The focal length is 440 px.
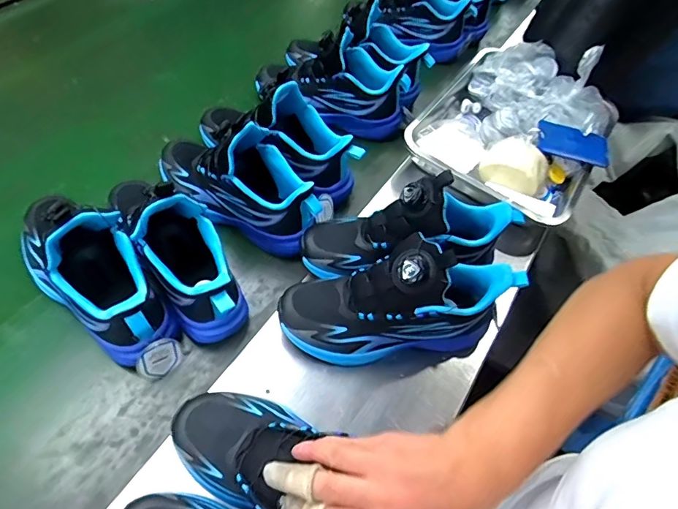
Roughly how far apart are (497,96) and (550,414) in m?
0.61

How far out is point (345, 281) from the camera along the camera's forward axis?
48.0 centimetres

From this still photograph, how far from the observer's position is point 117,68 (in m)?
0.78

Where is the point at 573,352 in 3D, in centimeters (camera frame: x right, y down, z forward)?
(17.9, 7.5, 33.6)

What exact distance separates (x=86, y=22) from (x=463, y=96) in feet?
2.34

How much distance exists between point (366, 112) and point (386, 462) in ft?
1.84

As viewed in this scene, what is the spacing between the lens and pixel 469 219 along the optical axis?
0.55 m

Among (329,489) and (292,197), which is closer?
(329,489)

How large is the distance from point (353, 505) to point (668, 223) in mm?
1157

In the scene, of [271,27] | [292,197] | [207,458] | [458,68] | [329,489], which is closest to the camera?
[329,489]

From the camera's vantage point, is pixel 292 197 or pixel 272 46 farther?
pixel 272 46

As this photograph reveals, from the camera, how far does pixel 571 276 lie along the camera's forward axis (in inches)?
40.68

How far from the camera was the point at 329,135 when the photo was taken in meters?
0.63

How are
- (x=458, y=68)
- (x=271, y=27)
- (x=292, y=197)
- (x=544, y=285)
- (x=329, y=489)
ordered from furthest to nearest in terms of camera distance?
(x=271, y=27)
(x=544, y=285)
(x=458, y=68)
(x=292, y=197)
(x=329, y=489)

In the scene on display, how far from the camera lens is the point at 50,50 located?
793 millimetres

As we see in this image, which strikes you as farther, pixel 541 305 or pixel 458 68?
pixel 541 305

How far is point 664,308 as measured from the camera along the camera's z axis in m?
0.29

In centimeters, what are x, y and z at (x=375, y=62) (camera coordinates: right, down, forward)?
(6.0, -31.6, 72.6)

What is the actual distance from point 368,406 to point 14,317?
413 millimetres

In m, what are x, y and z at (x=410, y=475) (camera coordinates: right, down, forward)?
(0.047, 0.147, 0.293)

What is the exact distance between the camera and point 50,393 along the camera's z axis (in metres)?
0.47

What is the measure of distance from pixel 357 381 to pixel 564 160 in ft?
1.58

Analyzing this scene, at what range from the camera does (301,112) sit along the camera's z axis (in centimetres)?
62.6
